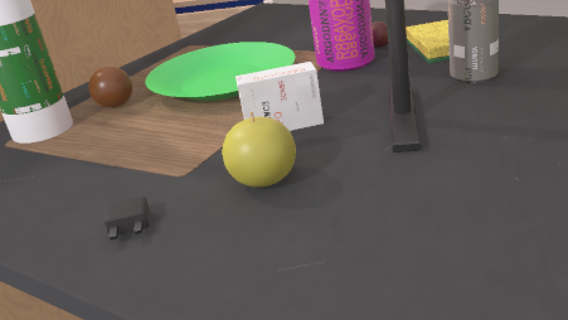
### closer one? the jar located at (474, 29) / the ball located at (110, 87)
jar

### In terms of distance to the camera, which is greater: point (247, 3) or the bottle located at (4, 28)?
point (247, 3)

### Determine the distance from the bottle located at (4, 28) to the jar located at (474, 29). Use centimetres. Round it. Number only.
56

